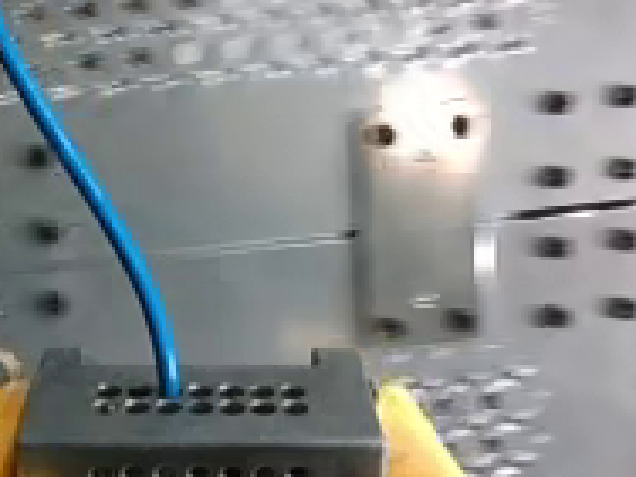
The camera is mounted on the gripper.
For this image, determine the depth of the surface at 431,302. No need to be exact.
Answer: About 43cm.
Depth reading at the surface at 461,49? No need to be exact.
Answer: About 42cm.
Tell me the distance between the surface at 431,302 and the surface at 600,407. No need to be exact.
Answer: About 9cm.
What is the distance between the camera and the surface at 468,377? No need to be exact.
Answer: About 45cm.
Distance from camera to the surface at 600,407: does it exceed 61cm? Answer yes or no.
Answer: No.
